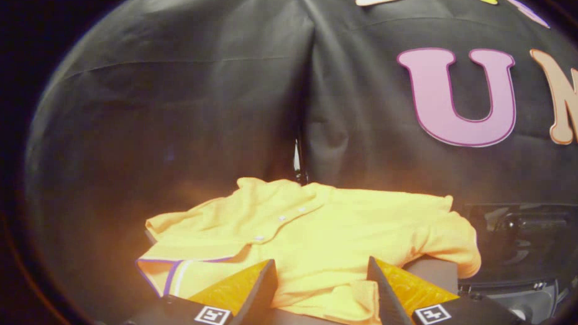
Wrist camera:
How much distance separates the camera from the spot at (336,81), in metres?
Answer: 0.530 metres
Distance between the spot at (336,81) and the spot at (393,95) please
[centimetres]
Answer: 16.4 centimetres
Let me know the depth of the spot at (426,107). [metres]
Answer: 0.406 metres
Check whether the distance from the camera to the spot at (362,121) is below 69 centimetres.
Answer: yes
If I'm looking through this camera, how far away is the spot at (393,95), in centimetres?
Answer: 46.1 centimetres
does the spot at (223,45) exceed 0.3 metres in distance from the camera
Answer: yes
